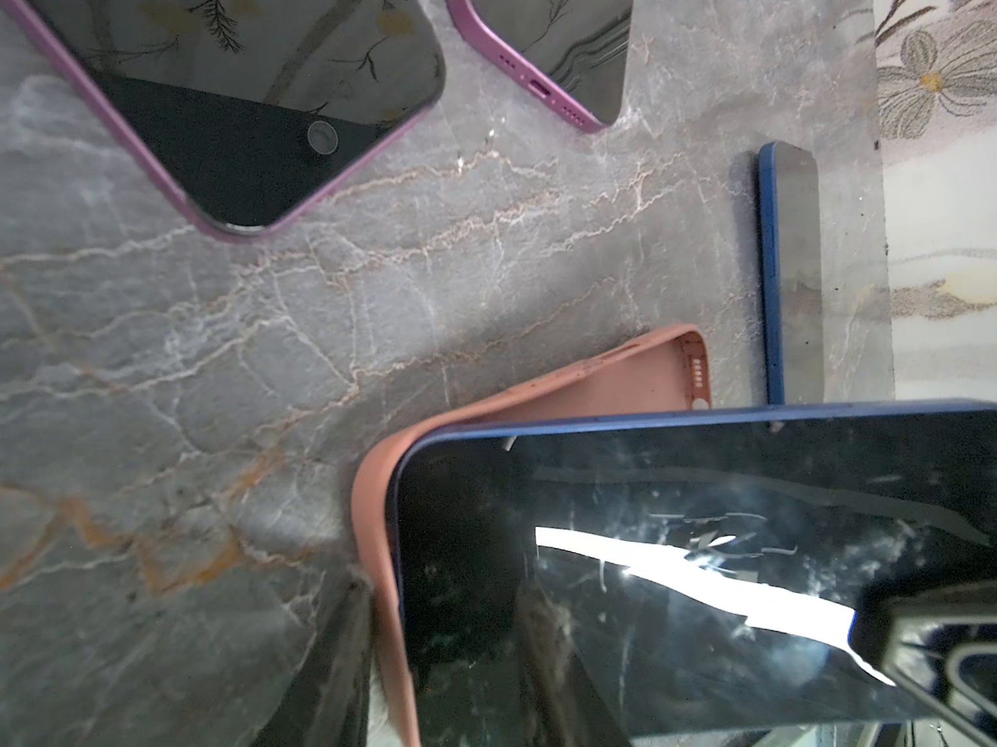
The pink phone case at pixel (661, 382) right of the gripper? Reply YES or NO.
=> YES
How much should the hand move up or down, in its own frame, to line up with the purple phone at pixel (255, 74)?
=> 9.4 cm up
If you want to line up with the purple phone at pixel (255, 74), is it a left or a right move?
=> left
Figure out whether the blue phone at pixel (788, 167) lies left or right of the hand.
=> right
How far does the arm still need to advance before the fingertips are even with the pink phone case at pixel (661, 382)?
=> 8.1 cm
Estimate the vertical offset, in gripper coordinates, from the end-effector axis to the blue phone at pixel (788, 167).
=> 6.3 cm up
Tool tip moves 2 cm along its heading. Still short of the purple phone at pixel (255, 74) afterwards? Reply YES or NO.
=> YES
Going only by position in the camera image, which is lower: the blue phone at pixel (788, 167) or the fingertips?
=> the fingertips
